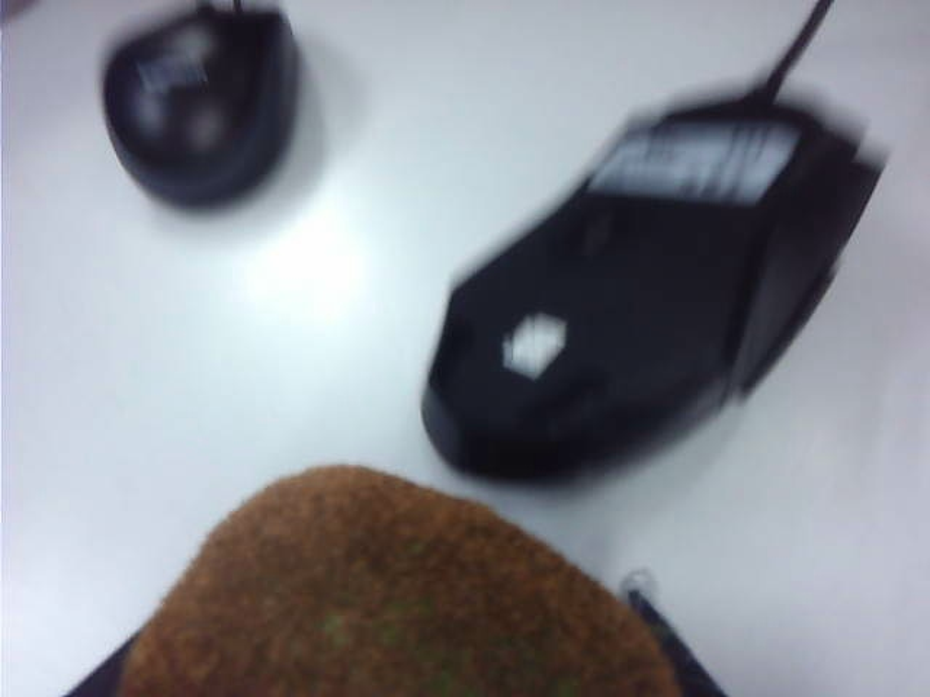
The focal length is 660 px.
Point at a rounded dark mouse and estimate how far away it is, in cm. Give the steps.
Pixel: (201, 102)
Edges: (103, 105), (295, 105)
Size in pixels = 295 - 103 = 192 px
Real size ≈ 6.0 cm
Depth = focal length · real size / size in pixels = 660 · 6.0 / 192 = 20.6 cm
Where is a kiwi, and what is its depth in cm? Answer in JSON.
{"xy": [394, 596], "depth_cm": 7.5}
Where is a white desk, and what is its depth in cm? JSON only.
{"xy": [365, 278], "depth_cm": 18.6}
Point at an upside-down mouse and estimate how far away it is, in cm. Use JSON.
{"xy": [640, 311], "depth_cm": 11.5}
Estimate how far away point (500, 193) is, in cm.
20.1
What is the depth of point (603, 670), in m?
0.071
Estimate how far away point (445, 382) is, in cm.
12.5
